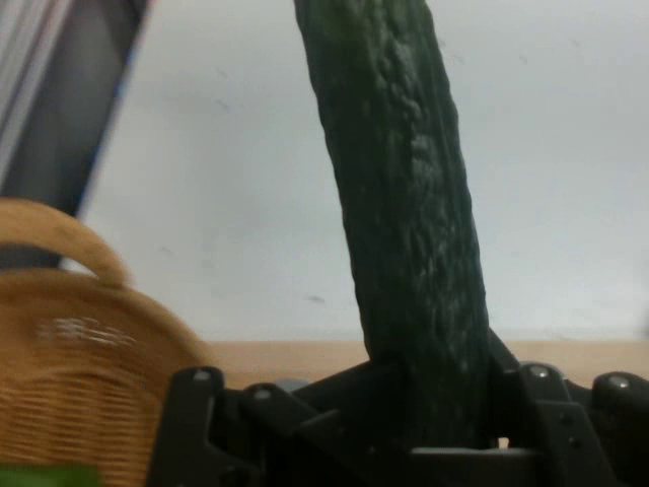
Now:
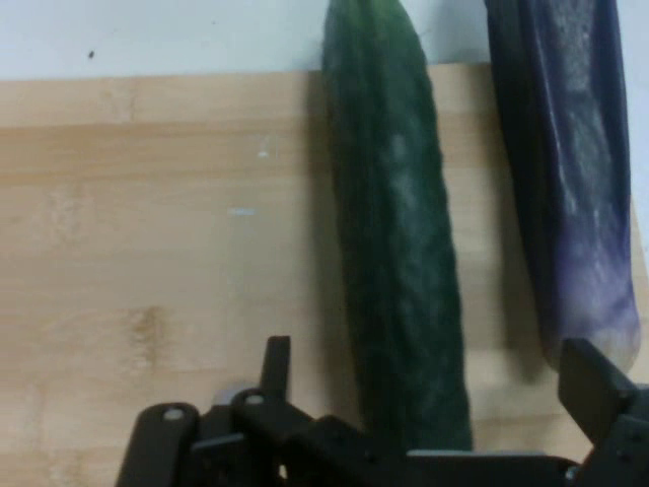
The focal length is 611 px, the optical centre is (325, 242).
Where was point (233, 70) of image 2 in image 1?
[587, 327]
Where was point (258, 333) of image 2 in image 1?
out of view
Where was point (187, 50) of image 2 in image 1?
[554, 312]
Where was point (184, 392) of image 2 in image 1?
out of view
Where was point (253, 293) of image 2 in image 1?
out of view
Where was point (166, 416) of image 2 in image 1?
on the gripper
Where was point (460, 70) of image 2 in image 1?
out of view
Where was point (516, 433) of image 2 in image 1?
out of view
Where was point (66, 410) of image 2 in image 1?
out of view
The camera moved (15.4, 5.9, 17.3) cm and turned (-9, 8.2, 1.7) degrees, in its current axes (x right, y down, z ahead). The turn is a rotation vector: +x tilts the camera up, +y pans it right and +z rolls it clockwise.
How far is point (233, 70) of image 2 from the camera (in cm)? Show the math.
Same point in image 1: (587, 327)
Lens distortion: small
With the camera's turn undone = (587, 327) rotated by (9, -8.2, -1.7) degrees = (488, 222)
Disparity in x = 488 - 233 = 255 px
Pixels from centre = 488 - 325 = 163 px
Depth = (focal length × move right - pixels from centre × move ahead) / disparity = (611 × 15.4 - 163 × 17.3) / 255 = (9409.4 - 2819.9) / 255 = 6589.5 / 255 = 25.8 cm
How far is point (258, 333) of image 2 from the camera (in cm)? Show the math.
Same point in image 1: out of view, so can't triangulate
Depth ≈ 21.3 cm
